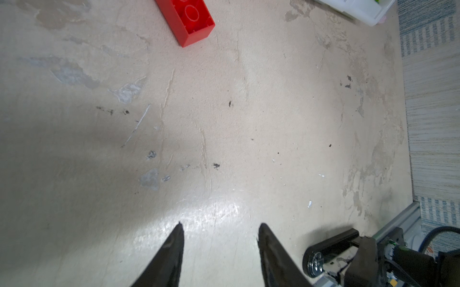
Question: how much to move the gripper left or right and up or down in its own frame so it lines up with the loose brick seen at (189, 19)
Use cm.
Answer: Move the gripper 2.5 cm to the left and 11.1 cm up.

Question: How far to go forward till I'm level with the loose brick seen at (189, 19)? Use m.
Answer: 0.106 m ahead.

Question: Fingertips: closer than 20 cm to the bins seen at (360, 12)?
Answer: No.

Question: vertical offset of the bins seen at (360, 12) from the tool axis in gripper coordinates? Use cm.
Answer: The TCP, moving up or down in the gripper's frame to center on the bins seen at (360, 12), needs to go 14.6 cm up.

